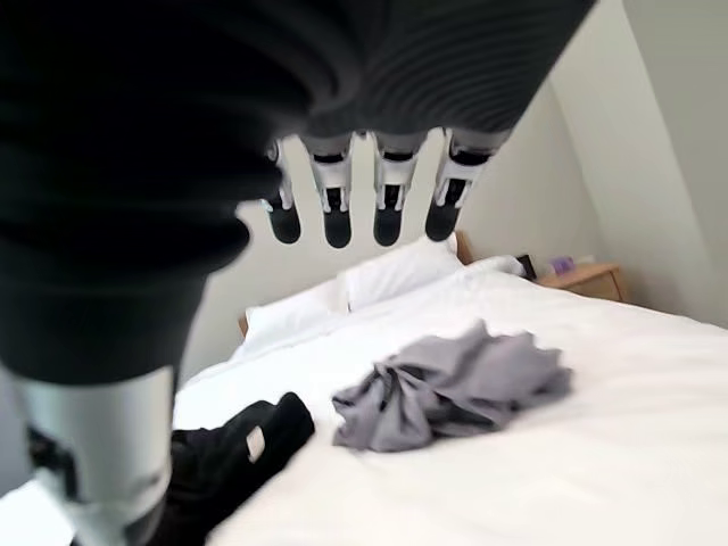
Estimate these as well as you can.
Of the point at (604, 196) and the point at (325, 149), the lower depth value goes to the point at (325, 149).
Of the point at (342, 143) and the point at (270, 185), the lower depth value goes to the point at (270, 185).
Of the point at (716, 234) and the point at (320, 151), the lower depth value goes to the point at (320, 151).
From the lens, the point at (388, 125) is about eighty-three millimetres away.
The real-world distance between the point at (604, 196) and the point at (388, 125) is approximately one thousand seven hundred eighty-two millimetres.
